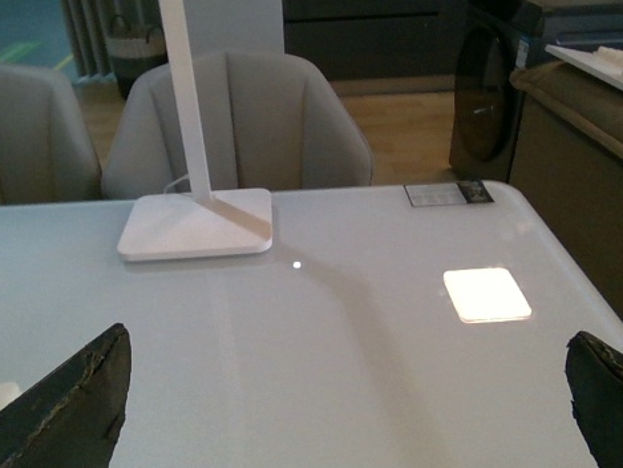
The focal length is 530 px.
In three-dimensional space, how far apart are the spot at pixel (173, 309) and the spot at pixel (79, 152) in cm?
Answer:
Approx. 47.3 cm
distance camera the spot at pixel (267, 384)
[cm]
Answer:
Approx. 56.4 cm
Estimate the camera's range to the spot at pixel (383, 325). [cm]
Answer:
Approx. 64.0 cm
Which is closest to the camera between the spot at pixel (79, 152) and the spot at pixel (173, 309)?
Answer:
The spot at pixel (173, 309)
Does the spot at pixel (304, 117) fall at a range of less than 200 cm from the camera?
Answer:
Yes
